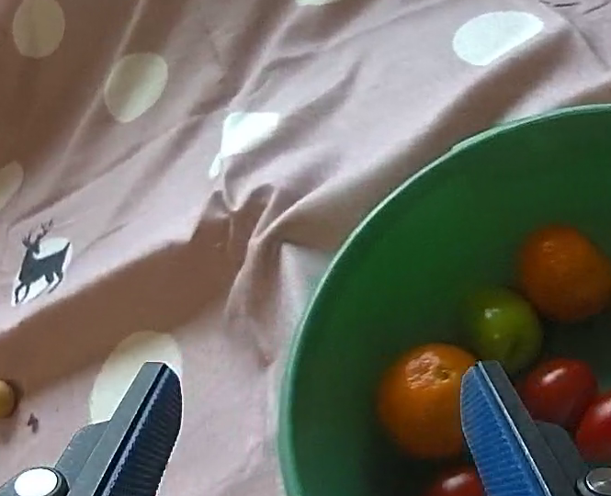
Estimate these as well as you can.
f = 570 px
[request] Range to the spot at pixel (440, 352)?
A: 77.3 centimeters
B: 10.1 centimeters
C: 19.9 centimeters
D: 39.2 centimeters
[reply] C
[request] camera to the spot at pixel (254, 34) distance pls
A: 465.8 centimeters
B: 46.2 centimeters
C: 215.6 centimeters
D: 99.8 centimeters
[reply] B
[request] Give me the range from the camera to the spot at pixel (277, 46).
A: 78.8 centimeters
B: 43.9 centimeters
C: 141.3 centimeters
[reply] B
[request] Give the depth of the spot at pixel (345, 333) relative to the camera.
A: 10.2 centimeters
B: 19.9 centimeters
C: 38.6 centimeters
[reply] B
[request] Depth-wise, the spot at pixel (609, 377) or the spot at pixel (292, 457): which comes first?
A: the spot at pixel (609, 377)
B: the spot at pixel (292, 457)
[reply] B
